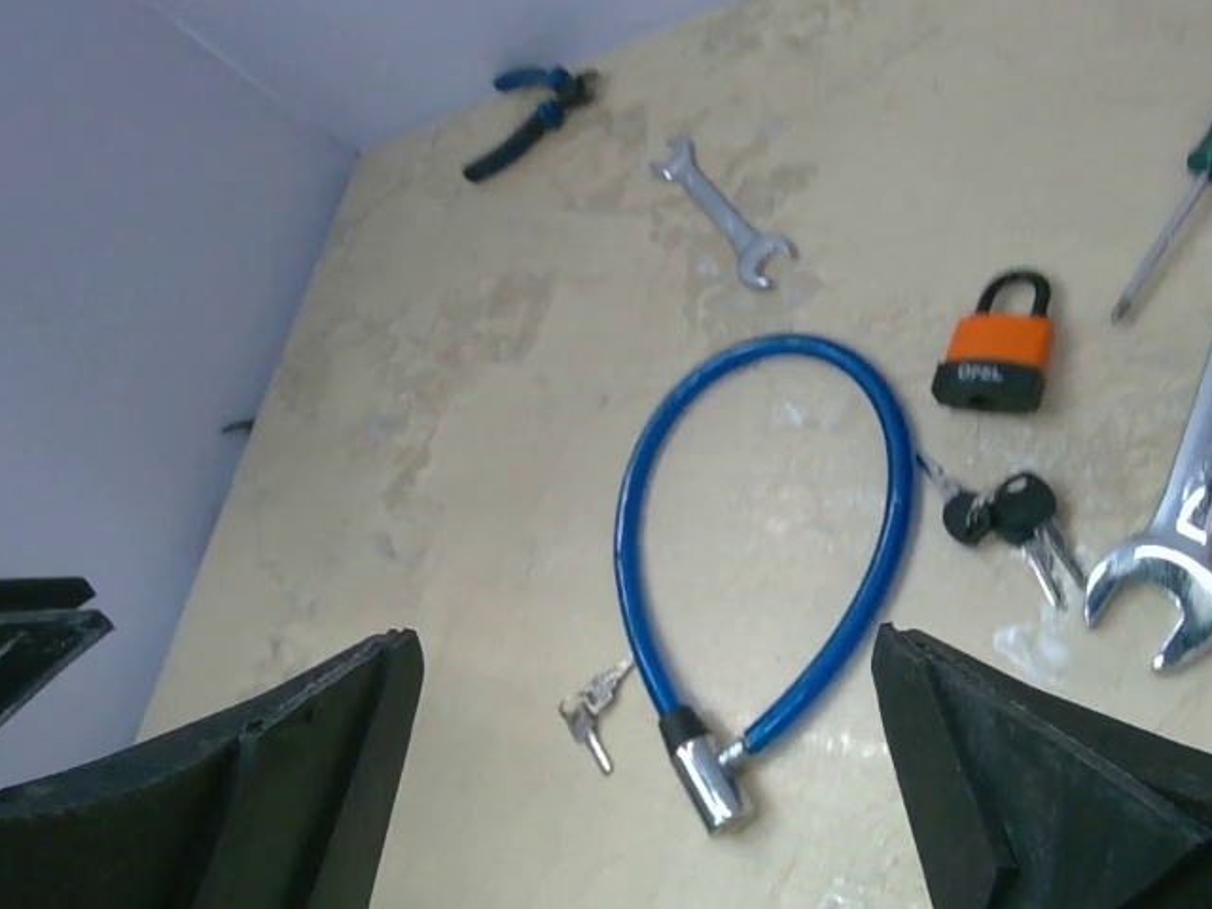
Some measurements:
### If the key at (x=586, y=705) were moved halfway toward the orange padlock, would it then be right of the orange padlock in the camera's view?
no

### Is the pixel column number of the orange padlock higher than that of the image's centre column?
yes

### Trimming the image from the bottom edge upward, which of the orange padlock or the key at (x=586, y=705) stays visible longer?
the orange padlock

